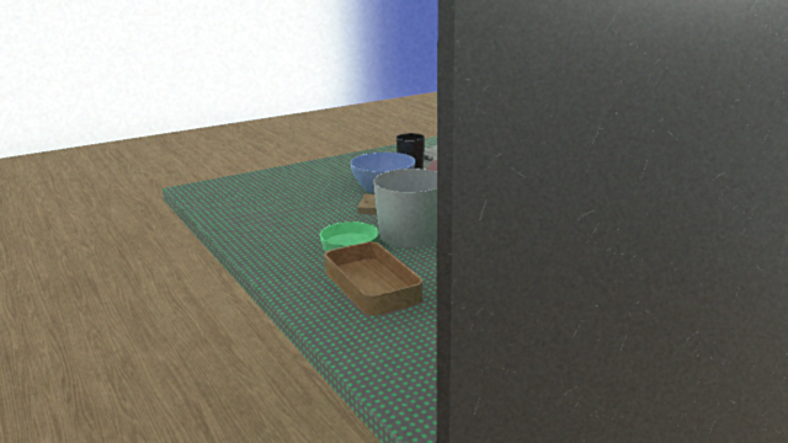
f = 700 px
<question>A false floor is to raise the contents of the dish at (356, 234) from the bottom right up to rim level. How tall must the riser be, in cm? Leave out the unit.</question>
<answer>2</answer>
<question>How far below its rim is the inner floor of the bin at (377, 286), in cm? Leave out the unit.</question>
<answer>3</answer>
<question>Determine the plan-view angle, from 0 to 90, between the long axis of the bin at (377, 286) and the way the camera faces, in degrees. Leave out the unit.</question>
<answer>27</answer>
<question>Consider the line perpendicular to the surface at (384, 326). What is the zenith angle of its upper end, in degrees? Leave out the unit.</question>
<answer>0</answer>
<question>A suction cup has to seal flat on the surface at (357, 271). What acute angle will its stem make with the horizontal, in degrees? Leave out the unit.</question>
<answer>90</answer>
